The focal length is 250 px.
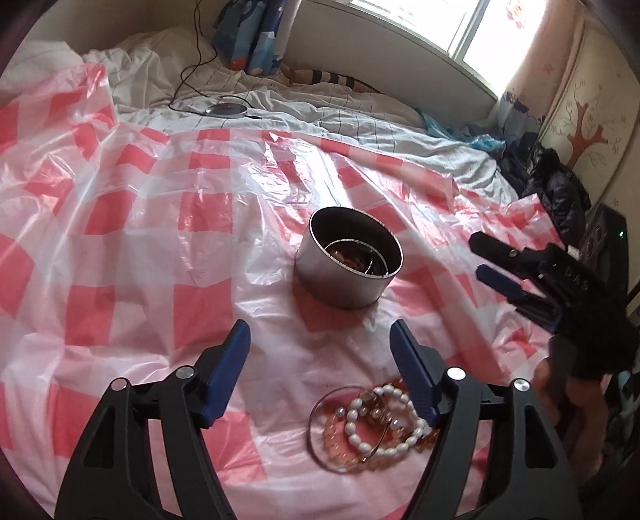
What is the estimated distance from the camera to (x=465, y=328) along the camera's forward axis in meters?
0.23

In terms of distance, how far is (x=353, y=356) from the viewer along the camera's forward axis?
0.19 m

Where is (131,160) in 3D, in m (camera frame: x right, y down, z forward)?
(-0.243, -0.131, 0.234)

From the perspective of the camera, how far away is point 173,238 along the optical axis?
19.8 centimetres

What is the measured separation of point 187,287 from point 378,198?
276mm

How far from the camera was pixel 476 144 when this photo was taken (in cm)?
84.9

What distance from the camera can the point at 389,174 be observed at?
0.45 metres

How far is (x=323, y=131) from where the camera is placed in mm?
580

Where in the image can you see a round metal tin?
[348,260]

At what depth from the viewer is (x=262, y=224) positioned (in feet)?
0.81

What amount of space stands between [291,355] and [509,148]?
140.1cm

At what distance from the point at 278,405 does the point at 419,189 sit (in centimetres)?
46.7

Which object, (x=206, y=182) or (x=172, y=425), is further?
(x=206, y=182)

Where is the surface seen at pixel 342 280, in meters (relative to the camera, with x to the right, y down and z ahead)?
(0.020, 0.016, 0.203)

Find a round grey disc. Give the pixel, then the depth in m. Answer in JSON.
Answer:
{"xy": [226, 109], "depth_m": 0.464}

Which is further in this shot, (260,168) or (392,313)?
(260,168)

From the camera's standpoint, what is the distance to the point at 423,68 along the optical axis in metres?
0.80

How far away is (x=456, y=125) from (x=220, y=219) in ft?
4.48

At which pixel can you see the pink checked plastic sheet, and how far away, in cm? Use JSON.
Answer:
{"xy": [132, 224], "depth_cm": 18.4}

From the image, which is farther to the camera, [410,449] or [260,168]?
[260,168]
